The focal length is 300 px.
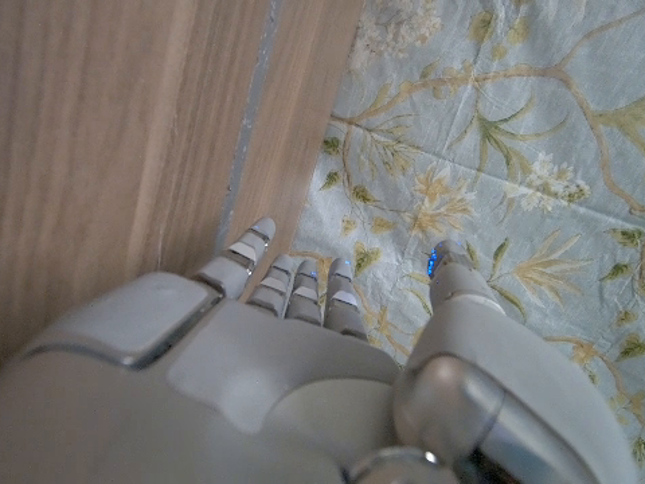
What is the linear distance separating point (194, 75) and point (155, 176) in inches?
1.93

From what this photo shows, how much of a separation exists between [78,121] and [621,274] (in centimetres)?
60.1

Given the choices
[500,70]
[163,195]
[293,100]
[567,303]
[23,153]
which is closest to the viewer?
[23,153]

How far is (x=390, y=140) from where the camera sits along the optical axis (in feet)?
1.438

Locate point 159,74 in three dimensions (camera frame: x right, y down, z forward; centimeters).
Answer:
(-6.8, -6.4, 12.9)

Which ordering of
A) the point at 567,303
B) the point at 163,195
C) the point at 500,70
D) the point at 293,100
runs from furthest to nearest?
the point at 567,303 > the point at 500,70 > the point at 293,100 > the point at 163,195

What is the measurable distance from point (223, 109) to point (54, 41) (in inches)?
3.77

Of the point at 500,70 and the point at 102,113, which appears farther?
the point at 500,70

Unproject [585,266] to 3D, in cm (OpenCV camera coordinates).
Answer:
(38.0, 3.4, 42.1)

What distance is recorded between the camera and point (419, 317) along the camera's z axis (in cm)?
49.1

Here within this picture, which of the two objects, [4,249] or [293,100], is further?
[293,100]

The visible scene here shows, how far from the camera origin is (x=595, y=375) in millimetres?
467

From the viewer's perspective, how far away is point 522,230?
426 mm

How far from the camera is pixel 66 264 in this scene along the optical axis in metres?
0.115

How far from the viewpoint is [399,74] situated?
41.9 centimetres

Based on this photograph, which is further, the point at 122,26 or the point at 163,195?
the point at 163,195

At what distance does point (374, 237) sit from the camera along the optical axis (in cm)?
48.1

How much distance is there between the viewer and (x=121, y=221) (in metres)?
0.134

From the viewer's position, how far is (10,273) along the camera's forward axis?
0.318ft

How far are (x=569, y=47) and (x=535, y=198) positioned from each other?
169 mm

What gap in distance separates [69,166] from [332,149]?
393 millimetres

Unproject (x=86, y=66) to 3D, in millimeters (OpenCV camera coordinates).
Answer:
(-76, -52, 100)

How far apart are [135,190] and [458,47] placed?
1.393 feet
